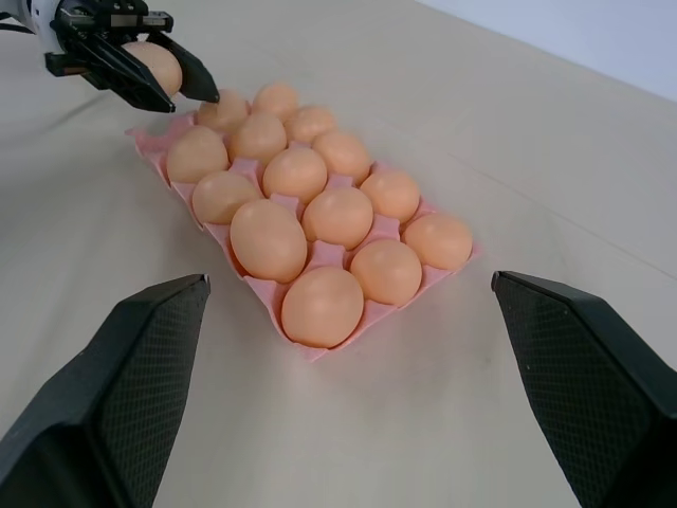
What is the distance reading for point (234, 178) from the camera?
0.866 ft

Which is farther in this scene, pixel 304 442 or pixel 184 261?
pixel 184 261

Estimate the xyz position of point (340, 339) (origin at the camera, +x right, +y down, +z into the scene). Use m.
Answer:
(0.004, 0.043, 0.211)

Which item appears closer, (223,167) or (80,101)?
(223,167)

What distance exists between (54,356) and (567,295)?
0.814 feet

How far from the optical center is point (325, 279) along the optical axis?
214 mm

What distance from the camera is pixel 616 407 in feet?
0.201

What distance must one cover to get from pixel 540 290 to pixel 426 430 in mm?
153

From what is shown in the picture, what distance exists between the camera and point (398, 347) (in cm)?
24.6

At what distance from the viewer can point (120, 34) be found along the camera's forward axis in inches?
10.87

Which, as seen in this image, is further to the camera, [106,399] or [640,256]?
[640,256]

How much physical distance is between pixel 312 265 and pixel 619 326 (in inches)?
6.99

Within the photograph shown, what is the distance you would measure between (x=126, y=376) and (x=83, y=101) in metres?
0.419

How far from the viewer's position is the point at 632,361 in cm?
6.1

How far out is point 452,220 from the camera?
0.855 ft

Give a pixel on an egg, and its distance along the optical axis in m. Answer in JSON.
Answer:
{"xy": [153, 60], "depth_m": 0.269}

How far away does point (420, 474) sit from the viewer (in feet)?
0.638

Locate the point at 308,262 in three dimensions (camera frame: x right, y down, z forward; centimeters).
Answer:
(-1.4, 0.5, 24.1)
